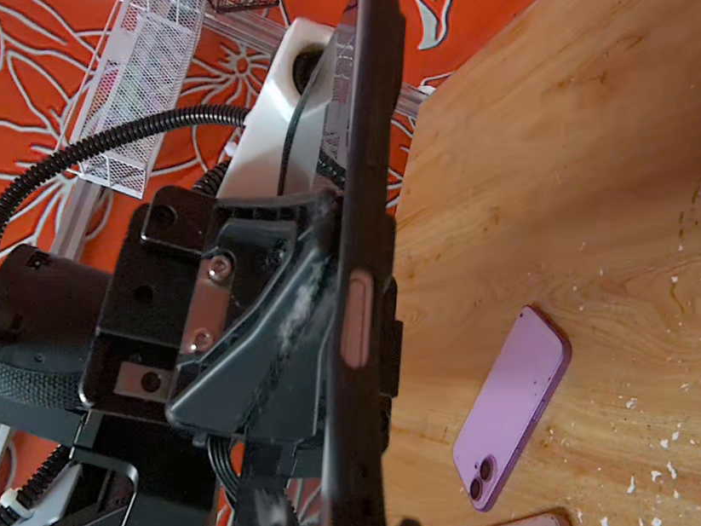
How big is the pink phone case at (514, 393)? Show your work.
True span ≈ 14.4 cm
Opposite edges: (467, 489), (550, 324)
Span in pixels = sqrt((550 - 467)^2 + (489 - 324)^2) = 185 px
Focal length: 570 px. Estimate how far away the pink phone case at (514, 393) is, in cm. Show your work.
Distance from the camera = focal length * true span / span in pixels = 570 * 14.4 / 185 = 44.4 cm
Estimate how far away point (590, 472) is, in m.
0.36
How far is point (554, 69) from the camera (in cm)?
55.8
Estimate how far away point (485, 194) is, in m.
0.61
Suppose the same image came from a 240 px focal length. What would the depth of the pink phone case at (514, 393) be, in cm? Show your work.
Distance from the camera = focal length * true span / span in pixels = 240 * 14.4 / 185 = 18.7 cm
